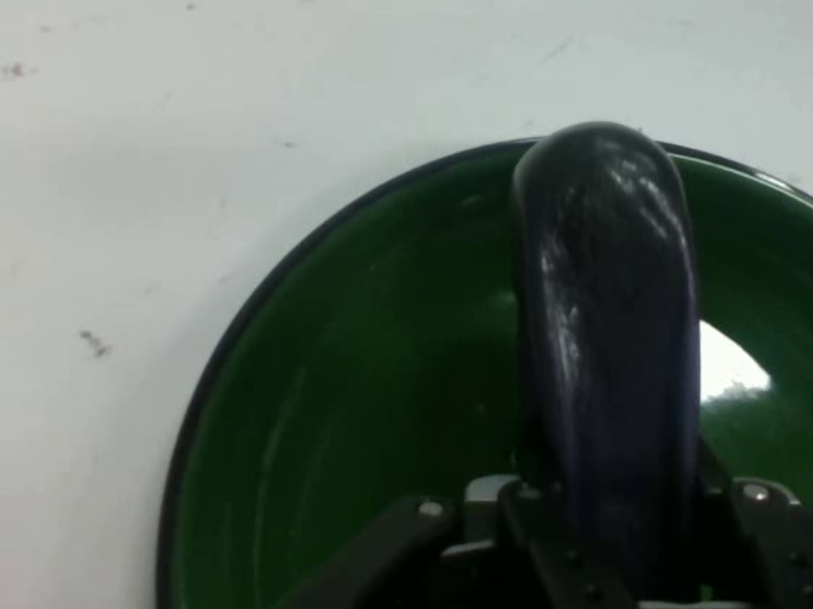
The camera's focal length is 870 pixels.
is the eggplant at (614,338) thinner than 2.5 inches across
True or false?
True

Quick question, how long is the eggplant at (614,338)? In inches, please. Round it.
It's 3 inches long.

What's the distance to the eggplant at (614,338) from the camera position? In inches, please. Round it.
Roughly 6 inches.

